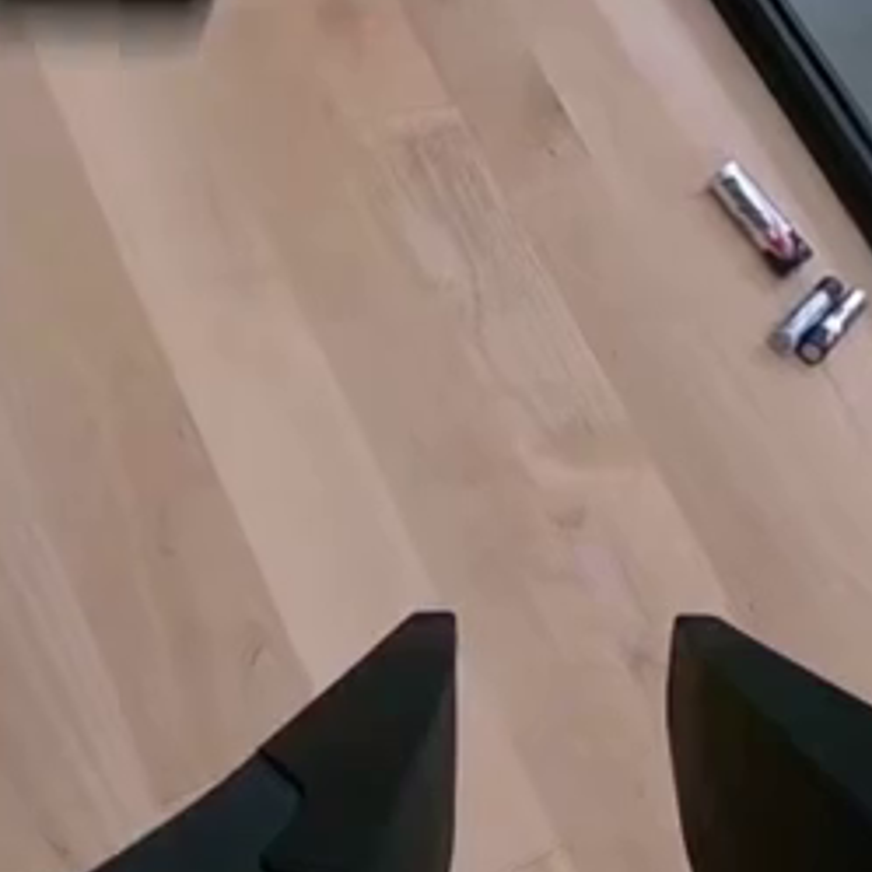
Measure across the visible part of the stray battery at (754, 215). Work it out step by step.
True size ≈ 4.7 cm
Opposite edges: (719, 174), (797, 264)
Apparent size = √((797 - 719)² + (264 - 174)²) = 119 px
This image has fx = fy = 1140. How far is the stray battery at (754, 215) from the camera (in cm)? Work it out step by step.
Depth = focal length · true size / apparent size = 1140 · 4.7 / 119 = 45.0 cm
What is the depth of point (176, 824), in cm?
6.5
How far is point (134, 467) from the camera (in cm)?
31.0
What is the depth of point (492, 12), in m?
0.45
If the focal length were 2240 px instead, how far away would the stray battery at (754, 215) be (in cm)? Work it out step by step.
Depth = focal length · true size / apparent size = 2240 · 4.7 / 119 = 88.5 cm
